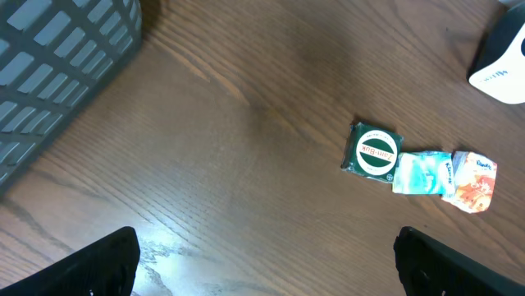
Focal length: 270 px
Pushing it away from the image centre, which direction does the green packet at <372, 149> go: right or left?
right

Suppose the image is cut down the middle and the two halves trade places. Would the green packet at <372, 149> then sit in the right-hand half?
no

